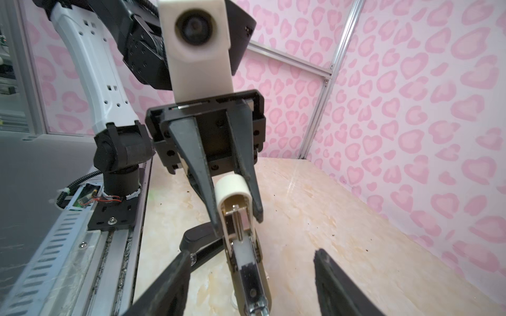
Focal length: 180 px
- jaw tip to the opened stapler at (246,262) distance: 0.05 m
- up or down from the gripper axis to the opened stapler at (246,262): down
